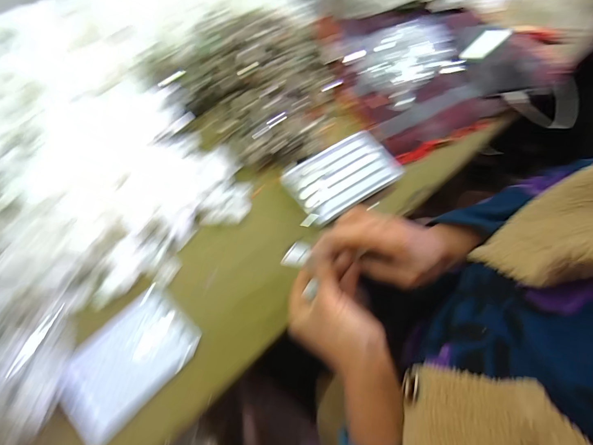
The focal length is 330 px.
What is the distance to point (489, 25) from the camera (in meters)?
0.584

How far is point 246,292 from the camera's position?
15.44 inches

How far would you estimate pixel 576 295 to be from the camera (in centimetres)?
23.1

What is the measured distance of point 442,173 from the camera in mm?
462

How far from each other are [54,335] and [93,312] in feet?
0.132

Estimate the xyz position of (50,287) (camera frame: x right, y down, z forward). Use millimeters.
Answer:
(-282, 74, 374)

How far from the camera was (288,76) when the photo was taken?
487 millimetres

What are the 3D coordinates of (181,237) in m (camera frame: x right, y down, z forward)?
(-0.149, 0.019, 0.423)

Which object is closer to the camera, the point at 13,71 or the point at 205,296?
the point at 205,296

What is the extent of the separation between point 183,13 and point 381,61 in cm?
37.5

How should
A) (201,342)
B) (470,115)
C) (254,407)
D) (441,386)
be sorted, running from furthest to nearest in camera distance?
(254,407) > (470,115) > (201,342) > (441,386)

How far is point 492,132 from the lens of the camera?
49.2 centimetres

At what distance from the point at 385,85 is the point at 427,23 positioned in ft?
0.549

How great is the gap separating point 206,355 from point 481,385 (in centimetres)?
26.6

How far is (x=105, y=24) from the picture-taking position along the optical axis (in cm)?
54.6

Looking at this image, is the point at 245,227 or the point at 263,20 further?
the point at 263,20

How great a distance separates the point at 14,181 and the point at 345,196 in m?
0.475

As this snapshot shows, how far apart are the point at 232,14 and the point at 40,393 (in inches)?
23.70

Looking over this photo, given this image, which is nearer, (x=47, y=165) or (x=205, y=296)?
(x=205, y=296)

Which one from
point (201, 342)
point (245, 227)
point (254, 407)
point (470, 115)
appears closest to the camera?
point (201, 342)

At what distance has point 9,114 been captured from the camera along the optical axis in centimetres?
51.9

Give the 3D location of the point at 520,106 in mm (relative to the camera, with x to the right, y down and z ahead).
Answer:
(333, -173, 486)

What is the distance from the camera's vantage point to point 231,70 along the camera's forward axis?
492 millimetres
